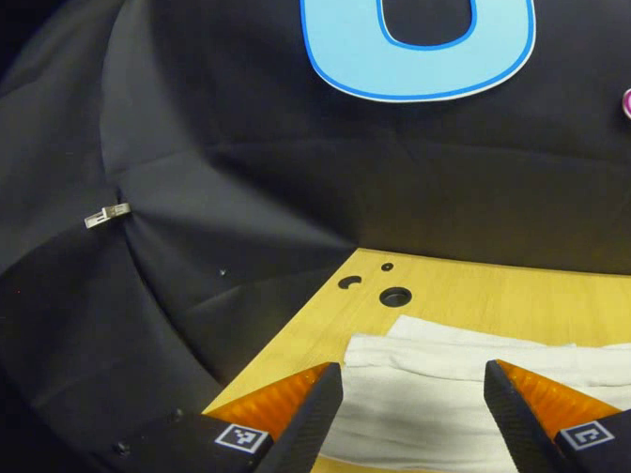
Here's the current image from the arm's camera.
Q1. Which sits closer to the camera, the spot at <569, 271> or the spot at <239, 163>, in this frame?
a. the spot at <569, 271> b. the spot at <239, 163>
A1. a. the spot at <569, 271>

Q2. need distance the wooden desk at <561, 292> to the trousers at <612, 365>
a. 18.8cm b. 33.6cm
A2. a. 18.8cm

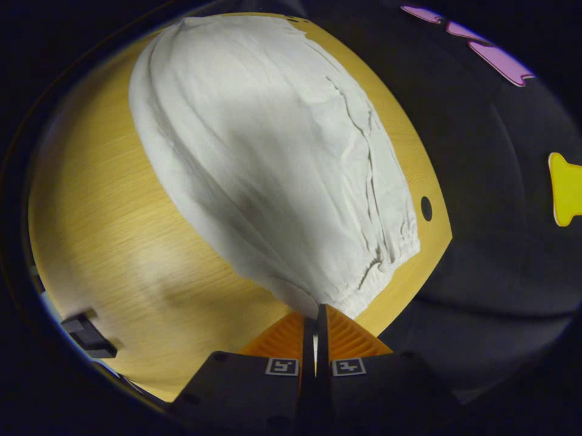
Q3. Which sits closer to the camera, the trousers at <268, 158> or the spot at <343, 92>, in this frame?
a. the trousers at <268, 158> b. the spot at <343, 92>
A3. a. the trousers at <268, 158>

Q4. need distance the spot at <267, 275> to the trousers at <268, 158>
a. 11.6cm b. 20.9cm
A4. a. 11.6cm

